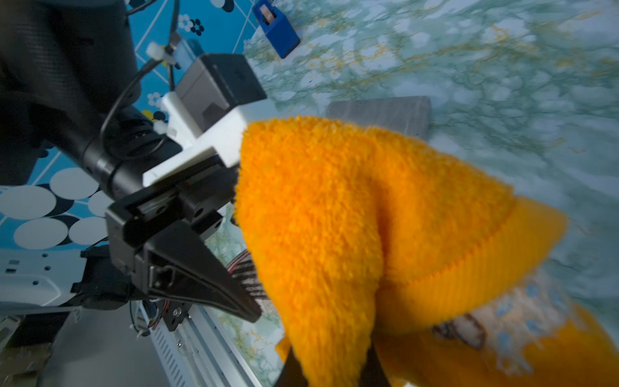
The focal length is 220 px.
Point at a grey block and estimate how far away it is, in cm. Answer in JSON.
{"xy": [400, 114], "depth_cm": 29.9}
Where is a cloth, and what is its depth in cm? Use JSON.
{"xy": [388, 238], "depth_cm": 5.8}
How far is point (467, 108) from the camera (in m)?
0.29
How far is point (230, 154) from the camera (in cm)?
11.4
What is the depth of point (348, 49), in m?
0.44
